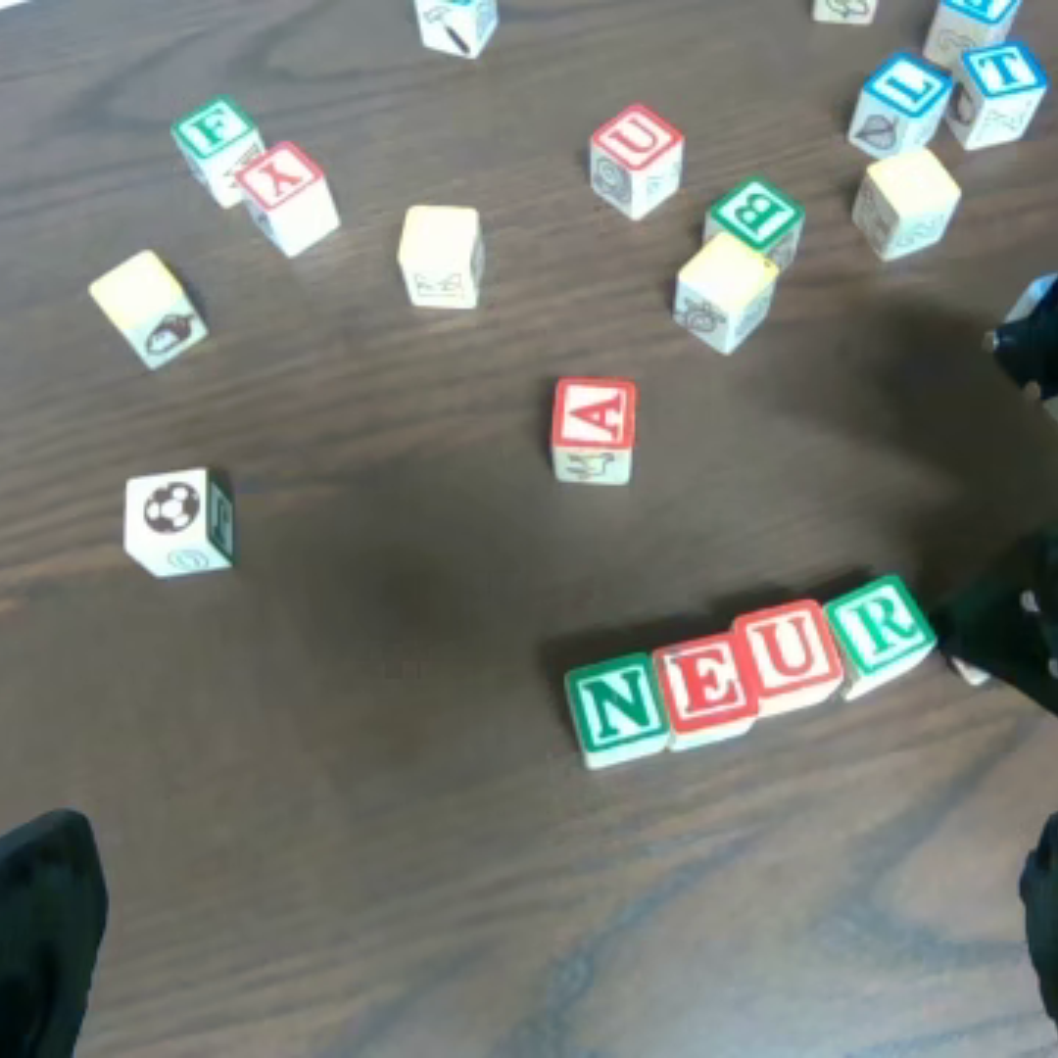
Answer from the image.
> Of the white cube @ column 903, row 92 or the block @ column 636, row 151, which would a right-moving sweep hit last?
The white cube.
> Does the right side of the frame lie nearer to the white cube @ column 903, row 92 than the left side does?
Yes.
